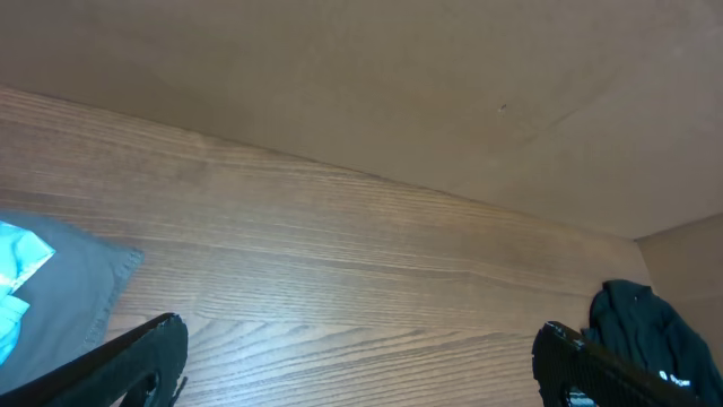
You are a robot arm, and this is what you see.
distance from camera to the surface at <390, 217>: 62.2 centimetres.
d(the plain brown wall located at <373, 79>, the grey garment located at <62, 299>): 37.1 centimetres.
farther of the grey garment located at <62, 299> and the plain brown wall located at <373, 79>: The plain brown wall.
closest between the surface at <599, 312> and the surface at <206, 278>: The surface at <206, 278>.
